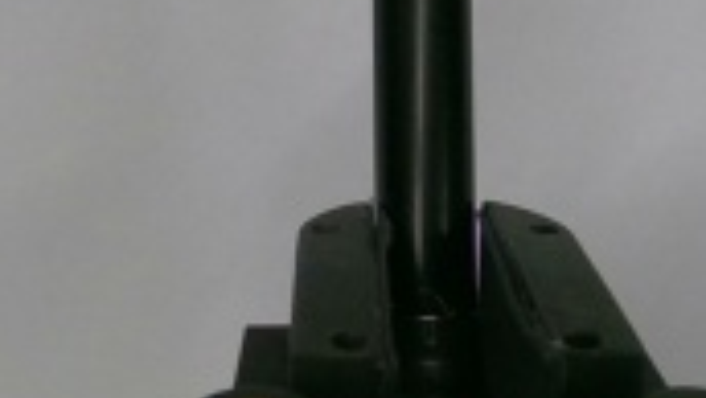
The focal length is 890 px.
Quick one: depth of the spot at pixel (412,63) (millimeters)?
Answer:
86 millimeters.
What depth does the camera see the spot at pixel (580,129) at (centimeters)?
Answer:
17.3 centimeters.
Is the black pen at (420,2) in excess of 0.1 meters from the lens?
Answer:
No.
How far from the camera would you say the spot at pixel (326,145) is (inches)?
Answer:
6.9 inches.
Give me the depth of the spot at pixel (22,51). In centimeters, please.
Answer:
18.0 centimeters.
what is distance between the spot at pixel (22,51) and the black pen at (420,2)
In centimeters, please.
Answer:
12.0 centimeters.
